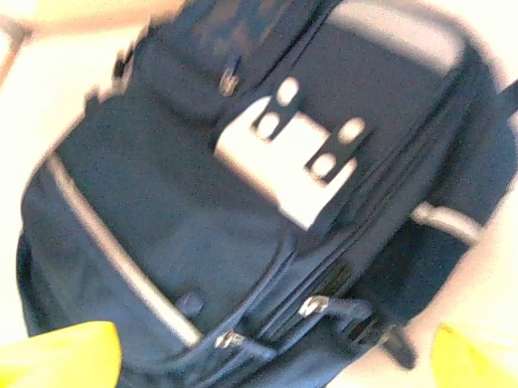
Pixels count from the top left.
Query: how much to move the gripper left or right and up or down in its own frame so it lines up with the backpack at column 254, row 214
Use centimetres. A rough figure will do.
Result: left by 1 centimeter; down by 5 centimeters
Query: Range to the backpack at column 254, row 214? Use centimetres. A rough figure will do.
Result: 27 centimeters
